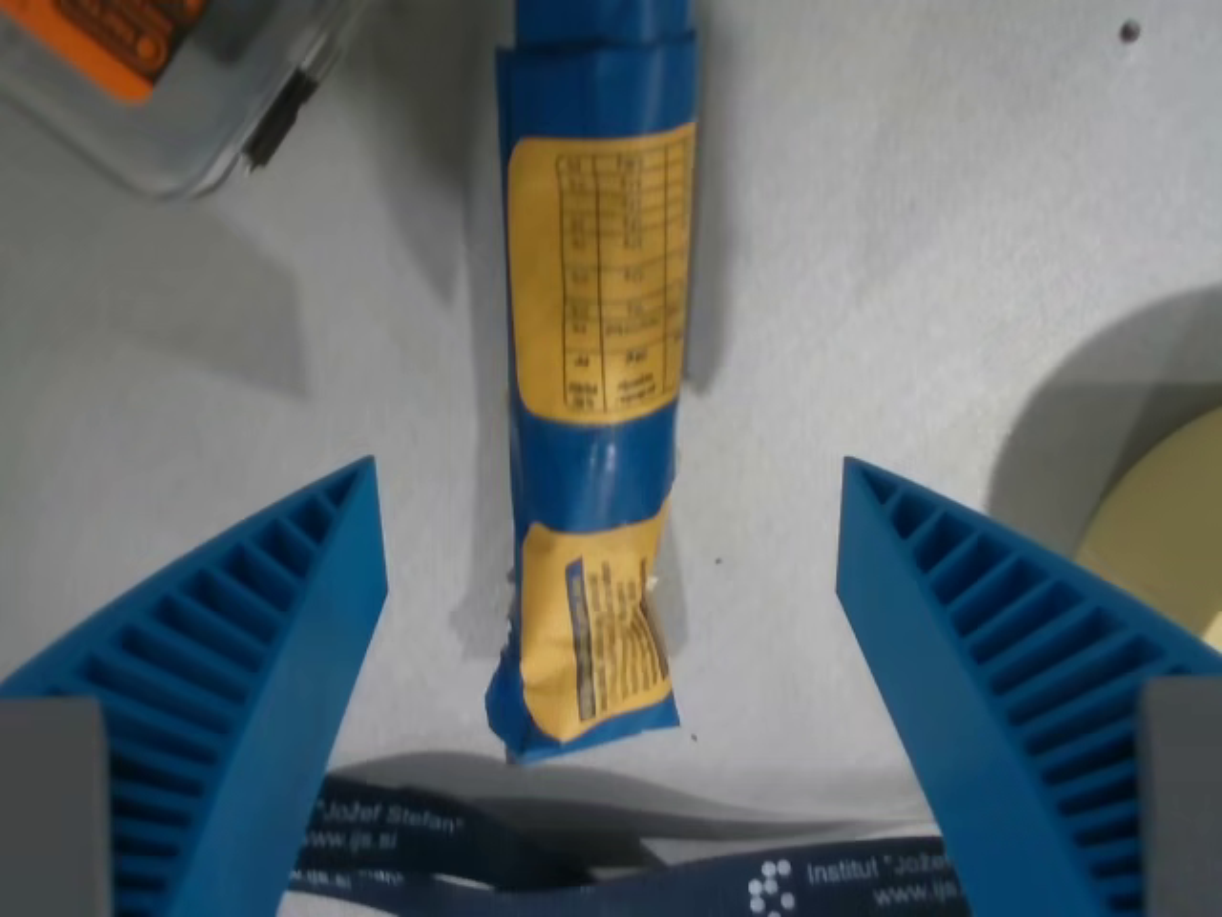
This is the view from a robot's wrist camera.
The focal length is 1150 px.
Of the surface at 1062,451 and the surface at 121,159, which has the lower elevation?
the surface at 1062,451
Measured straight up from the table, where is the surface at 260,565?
about 0.116 m
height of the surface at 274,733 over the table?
about 0.132 m
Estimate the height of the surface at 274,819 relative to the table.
about 0.134 m
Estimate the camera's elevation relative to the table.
about 0.226 m
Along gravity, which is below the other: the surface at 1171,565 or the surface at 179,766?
the surface at 1171,565
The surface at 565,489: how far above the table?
about 0.034 m
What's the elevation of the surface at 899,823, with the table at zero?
about 0.000 m
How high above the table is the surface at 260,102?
about 0.019 m
